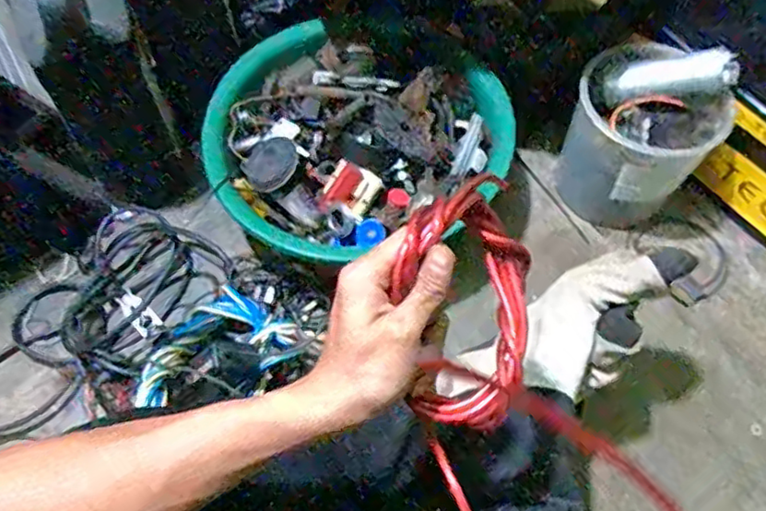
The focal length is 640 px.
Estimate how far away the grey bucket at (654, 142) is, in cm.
76.9
